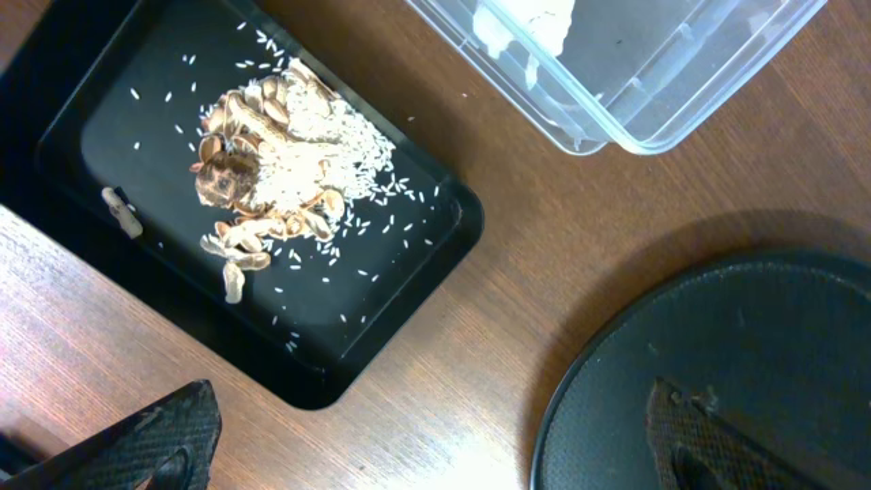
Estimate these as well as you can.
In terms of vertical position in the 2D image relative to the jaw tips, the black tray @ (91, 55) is further up.
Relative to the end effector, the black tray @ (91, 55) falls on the left.
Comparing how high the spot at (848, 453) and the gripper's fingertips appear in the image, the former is lower.
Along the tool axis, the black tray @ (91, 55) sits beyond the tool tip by 0.23 m.
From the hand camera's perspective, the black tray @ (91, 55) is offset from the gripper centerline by 0.06 m up.
